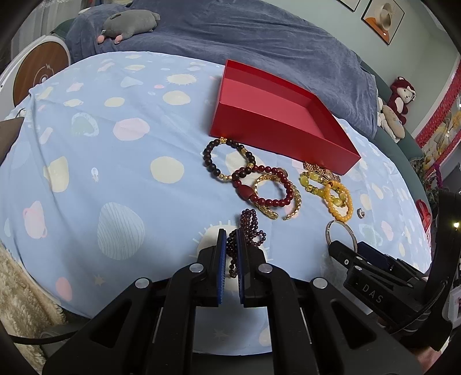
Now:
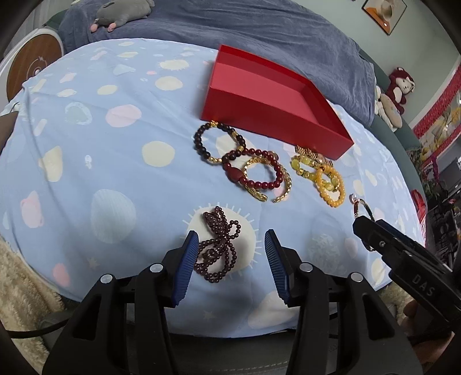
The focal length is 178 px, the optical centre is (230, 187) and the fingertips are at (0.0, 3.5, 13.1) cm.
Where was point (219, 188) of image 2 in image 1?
[229, 206]
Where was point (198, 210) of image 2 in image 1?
[209, 228]
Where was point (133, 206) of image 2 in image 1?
[142, 222]
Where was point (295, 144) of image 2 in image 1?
[303, 160]
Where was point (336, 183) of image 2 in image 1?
[344, 198]
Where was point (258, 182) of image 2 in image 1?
[268, 200]
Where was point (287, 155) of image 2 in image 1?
[296, 172]
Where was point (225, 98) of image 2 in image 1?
[234, 113]
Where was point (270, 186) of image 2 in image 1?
[280, 203]
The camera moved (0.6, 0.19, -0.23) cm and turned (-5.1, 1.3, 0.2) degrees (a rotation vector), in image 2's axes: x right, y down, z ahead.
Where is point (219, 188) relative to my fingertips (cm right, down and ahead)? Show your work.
In image 1: (229, 206)
Lens distortion: small
Without the rotation = (229, 206) rotated by (5.1, -1.3, -0.2) degrees = (225, 190)
Disparity in x = 225 - 219 = 6 px, too small to triangulate
Estimated depth: about 16.9 cm
Right of the camera = (x - centre x) * depth / focal length = (219 - 230) * 16.9 / 178 = -1.0 cm
Down from the camera = (y - centre y) * depth / focal length = (188 - 187) * 16.9 / 178 = 0.1 cm
Offset = (right, down, depth) - fingertips = (-1.0, 0.1, 16.9) - (0.0, 3.5, 13.1) = (-1.0, -3.4, 3.8) cm
Is that point where the fingertips would close? no
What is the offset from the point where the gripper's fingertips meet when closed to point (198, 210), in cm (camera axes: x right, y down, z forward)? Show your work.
In image 1: (209, 228)
Lens distortion: small
Without the rotation = (209, 228) rotated by (5.1, -1.3, -0.2) degrees = (205, 212)
Disparity in x = 205 - 198 = 7 px, too small to triangulate
Estimated depth: about 15.0 cm
Right of the camera = (x - centre x) * depth / focal length = (198 - 230) * 15.0 / 178 = -2.7 cm
Down from the camera = (y - centre y) * depth / focal length = (210 - 187) * 15.0 / 178 = 1.9 cm
Offset = (right, down, depth) - fingertips = (-2.7, 1.9, 15.0) - (0.0, 3.5, 13.1) = (-2.7, -1.6, 1.9) cm
Is that point where the fingertips would close? no
